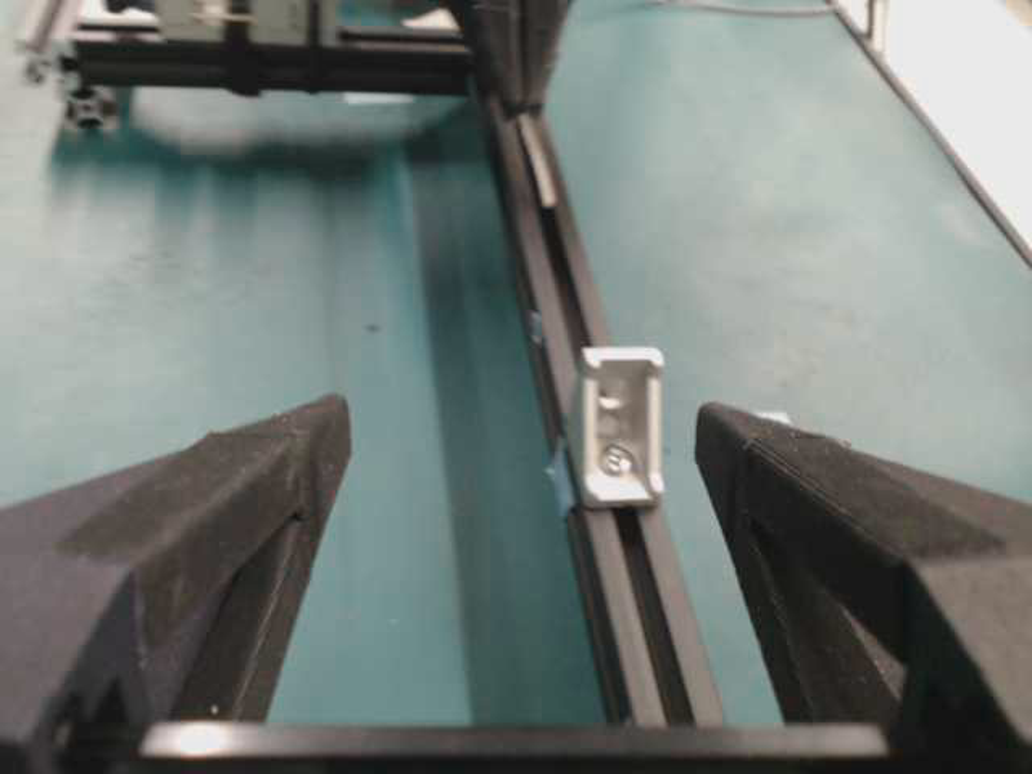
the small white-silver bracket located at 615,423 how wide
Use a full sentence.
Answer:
The breadth of the small white-silver bracket located at 615,423 is about 22 mm.
